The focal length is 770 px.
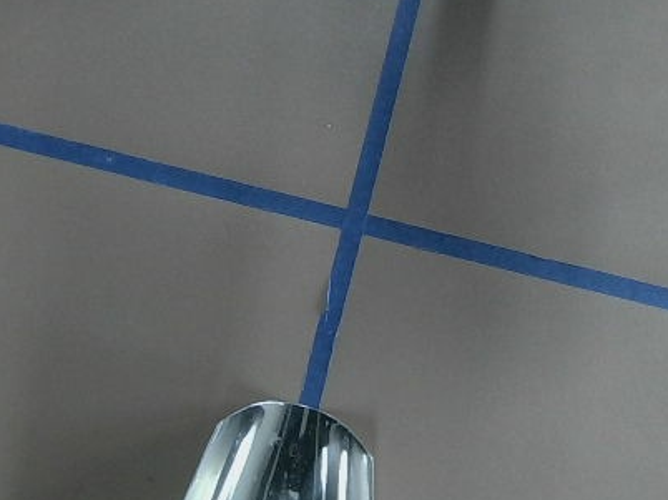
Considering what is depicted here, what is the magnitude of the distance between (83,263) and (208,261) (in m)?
0.057

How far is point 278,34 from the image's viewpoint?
36.9 centimetres

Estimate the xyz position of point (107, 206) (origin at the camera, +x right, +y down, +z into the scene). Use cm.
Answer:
(-10.5, -2.0, 35.6)

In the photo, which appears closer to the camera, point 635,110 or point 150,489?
point 150,489

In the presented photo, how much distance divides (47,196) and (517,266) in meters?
0.221

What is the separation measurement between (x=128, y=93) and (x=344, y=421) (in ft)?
0.598

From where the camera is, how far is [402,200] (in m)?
0.362

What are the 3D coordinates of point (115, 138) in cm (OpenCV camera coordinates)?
(-10.2, -5.2, 36.0)

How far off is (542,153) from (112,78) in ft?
0.673

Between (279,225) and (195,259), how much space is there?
1.67 inches

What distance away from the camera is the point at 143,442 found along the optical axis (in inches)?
13.56

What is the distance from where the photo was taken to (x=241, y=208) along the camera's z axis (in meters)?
0.359

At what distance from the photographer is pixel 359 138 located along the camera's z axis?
365 millimetres

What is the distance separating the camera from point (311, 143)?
364mm

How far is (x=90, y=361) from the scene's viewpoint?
34.8cm

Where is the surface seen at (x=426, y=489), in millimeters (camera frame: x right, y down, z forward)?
(42, 110, 347)

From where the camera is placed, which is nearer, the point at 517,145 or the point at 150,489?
the point at 150,489

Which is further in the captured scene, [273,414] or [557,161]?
[557,161]

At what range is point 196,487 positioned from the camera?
325 mm

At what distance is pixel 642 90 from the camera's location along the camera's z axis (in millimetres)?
373

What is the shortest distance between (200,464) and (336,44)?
0.668 ft
